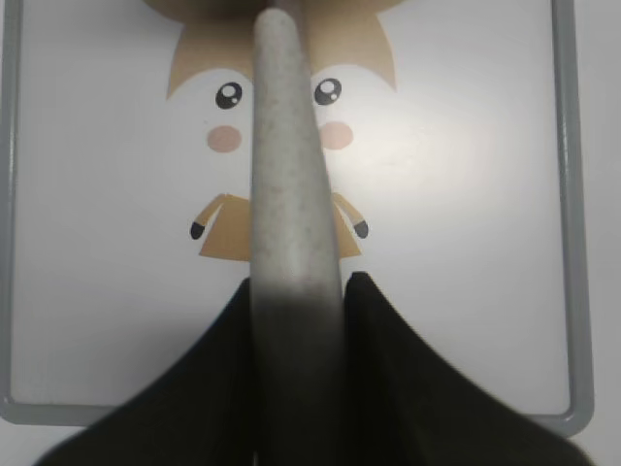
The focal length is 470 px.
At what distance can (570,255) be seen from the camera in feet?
0.548

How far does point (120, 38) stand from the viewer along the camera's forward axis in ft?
0.628

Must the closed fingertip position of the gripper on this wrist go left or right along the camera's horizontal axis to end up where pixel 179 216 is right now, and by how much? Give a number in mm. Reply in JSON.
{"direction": "left", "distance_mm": 50}

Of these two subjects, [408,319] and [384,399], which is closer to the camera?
[384,399]

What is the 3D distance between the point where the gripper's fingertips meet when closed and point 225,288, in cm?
6.6

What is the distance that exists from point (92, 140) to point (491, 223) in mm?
155

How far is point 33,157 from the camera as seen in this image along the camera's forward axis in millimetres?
192

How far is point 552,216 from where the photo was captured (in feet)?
0.552

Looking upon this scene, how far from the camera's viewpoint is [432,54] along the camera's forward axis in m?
0.177

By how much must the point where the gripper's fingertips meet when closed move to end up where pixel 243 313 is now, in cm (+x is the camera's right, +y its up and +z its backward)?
(-1.3, 0.5, 2.4)

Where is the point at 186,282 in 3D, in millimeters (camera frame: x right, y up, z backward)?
(-48, -26, -181)

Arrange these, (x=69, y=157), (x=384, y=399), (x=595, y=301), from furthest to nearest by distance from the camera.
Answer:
(x=69, y=157) → (x=595, y=301) → (x=384, y=399)

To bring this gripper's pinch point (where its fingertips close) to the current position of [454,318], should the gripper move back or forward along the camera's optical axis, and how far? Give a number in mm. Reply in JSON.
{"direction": "forward", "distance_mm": 49}

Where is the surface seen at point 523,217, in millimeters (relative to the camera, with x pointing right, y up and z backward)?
(75, -1, -169)

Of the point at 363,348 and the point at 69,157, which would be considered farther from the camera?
the point at 69,157

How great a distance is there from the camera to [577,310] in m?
0.166

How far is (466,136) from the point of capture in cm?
17.3

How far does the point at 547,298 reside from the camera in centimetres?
16.7

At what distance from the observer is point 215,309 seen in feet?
0.588

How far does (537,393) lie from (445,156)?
88 mm

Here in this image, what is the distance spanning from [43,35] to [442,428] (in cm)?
21.0

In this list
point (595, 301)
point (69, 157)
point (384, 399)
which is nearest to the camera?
point (384, 399)

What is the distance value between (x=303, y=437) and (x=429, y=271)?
10.2 centimetres

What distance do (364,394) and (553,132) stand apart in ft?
0.412

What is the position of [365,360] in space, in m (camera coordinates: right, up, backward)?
(0.010, -0.028, -0.091)

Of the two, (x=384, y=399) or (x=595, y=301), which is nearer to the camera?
(x=384, y=399)

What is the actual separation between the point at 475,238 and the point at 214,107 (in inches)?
4.30
